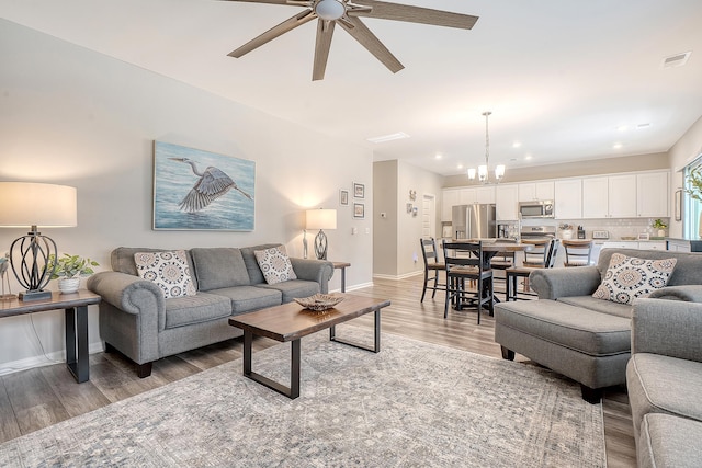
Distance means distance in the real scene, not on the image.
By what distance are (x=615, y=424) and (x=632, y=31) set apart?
278 cm

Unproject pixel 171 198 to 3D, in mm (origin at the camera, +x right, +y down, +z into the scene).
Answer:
(-1813, -355, 3352)

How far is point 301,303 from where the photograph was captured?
256 centimetres

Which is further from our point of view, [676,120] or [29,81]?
[676,120]

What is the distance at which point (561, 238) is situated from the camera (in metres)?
7.30

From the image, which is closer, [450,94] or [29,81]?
[29,81]

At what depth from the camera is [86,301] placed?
2.26 metres

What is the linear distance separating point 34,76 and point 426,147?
5.17 m

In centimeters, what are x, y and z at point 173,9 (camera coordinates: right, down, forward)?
(-125, -158, 233)

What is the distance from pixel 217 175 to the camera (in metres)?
3.74

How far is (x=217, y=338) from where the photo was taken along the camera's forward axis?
2795 mm

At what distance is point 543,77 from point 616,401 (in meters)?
2.88

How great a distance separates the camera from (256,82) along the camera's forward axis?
3.47m

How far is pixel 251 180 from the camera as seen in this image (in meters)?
4.11

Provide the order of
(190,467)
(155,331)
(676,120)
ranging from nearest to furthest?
(190,467) → (155,331) → (676,120)

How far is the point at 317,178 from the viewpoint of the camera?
16.8 ft

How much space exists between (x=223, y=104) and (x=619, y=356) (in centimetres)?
422

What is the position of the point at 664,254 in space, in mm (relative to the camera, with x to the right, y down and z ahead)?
(2365, 157, 2504)

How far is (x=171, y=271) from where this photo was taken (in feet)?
9.46

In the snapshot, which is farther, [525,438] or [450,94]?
[450,94]

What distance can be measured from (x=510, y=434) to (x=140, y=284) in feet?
8.05

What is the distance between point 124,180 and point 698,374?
4.01m

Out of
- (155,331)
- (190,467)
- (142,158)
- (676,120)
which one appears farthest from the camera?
(676,120)
